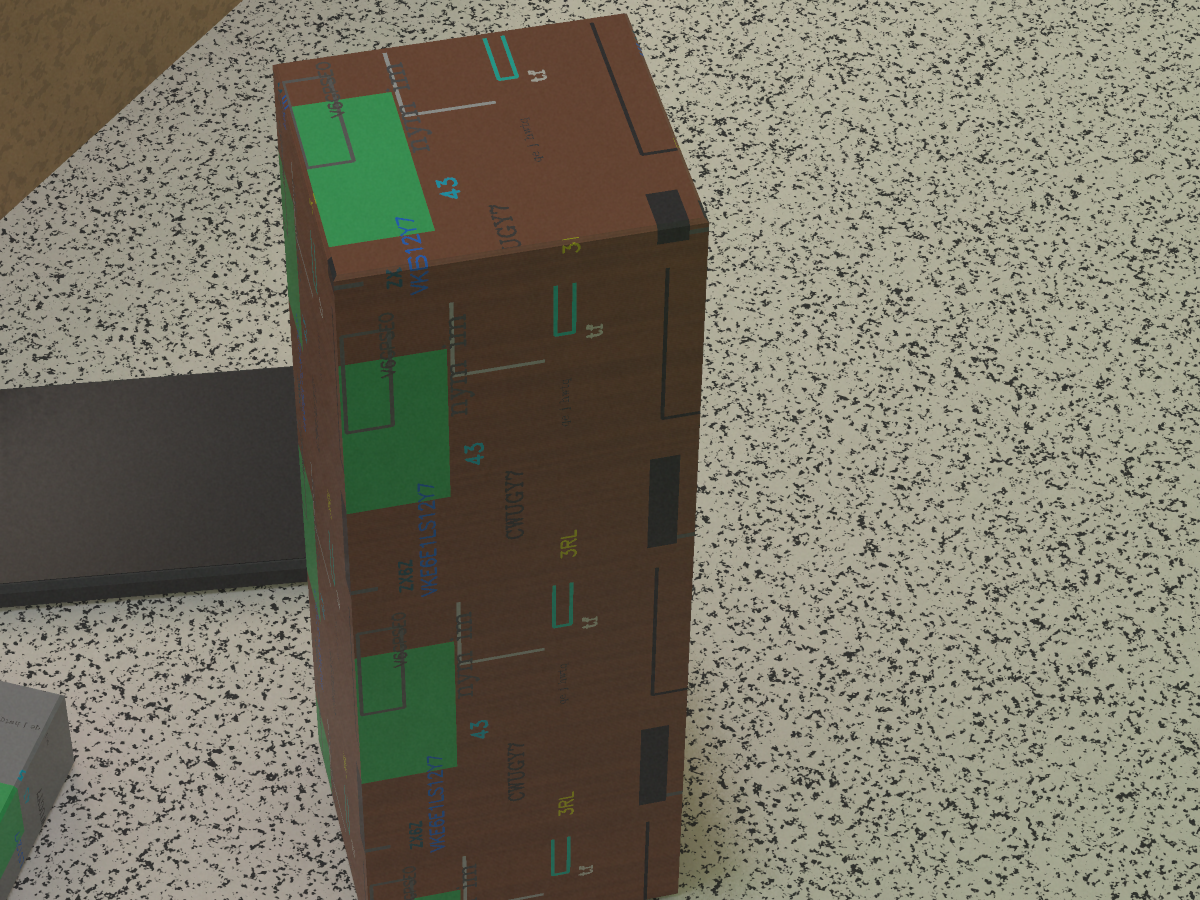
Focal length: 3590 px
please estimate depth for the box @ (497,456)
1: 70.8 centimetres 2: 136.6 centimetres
1
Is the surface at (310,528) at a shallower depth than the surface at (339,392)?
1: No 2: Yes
1
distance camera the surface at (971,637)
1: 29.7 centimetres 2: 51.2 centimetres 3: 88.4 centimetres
3
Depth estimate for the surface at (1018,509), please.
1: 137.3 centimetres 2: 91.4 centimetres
2
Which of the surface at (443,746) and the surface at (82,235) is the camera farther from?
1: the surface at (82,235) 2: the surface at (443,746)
1
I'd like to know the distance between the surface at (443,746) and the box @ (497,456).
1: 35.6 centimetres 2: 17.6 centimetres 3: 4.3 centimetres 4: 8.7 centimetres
4
